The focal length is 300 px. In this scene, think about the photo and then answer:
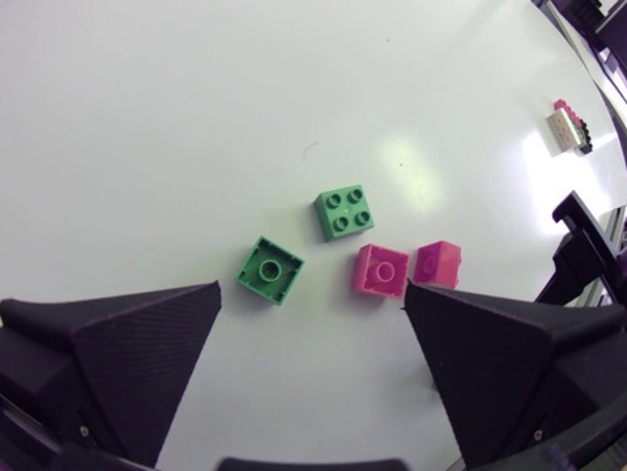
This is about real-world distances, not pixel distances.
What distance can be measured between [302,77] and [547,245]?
32.8cm

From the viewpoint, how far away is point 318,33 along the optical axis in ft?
0.821

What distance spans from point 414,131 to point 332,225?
132mm

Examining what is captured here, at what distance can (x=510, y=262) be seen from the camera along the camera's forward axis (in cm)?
24.9

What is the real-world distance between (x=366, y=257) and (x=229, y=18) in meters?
0.261

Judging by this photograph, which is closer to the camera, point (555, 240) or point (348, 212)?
point (348, 212)

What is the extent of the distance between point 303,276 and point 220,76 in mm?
177

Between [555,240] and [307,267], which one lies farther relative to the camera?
[555,240]

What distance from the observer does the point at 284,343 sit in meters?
0.189

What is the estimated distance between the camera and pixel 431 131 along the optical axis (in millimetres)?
255

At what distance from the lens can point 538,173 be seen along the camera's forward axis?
292 millimetres

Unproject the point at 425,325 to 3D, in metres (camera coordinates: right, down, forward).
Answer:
(0.038, 0.031, 0.094)

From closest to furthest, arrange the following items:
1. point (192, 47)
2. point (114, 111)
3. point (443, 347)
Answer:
point (443, 347), point (114, 111), point (192, 47)

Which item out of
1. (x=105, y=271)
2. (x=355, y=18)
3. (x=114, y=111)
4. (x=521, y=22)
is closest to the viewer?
(x=105, y=271)

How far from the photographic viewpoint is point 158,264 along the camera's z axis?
179 mm

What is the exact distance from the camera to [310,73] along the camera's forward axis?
9.30 inches

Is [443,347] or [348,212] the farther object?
[348,212]

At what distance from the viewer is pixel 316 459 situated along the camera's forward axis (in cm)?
17.5

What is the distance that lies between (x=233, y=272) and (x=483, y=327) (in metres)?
0.158

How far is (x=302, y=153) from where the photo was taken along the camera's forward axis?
8.59 inches

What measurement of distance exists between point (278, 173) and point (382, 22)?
239 mm

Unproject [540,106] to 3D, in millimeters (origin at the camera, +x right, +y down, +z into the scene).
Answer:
(360, -193, 333)

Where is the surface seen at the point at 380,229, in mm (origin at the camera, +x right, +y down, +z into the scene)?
(51, -4, 221)
